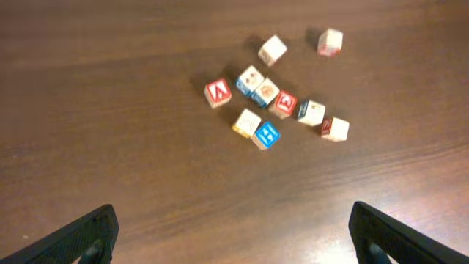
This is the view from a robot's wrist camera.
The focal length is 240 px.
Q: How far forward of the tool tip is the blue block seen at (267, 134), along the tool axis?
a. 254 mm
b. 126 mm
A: a. 254 mm
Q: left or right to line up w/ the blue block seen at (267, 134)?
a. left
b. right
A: b. right
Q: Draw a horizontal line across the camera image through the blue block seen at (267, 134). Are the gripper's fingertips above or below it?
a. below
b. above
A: a. below
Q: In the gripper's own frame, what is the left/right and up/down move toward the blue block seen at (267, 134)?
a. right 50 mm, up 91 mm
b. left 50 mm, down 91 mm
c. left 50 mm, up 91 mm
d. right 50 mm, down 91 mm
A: d. right 50 mm, down 91 mm
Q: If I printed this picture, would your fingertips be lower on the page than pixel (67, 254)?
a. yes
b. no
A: b. no
